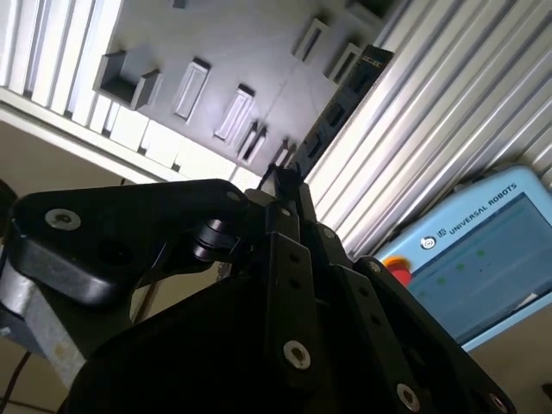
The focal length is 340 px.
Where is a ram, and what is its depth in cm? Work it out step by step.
Pixel: (345, 96)
Endpoints: (298, 164), (381, 49)
Size in the image = √((381 - 298)² + (164 - 49)²) = 142 px
True size ≈ 5.9 cm
Distance = focal length · true size / size in the image = 340 · 5.9 / 142 = 14.1 cm
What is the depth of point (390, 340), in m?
0.076
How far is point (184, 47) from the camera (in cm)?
31.0
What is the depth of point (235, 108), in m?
0.330
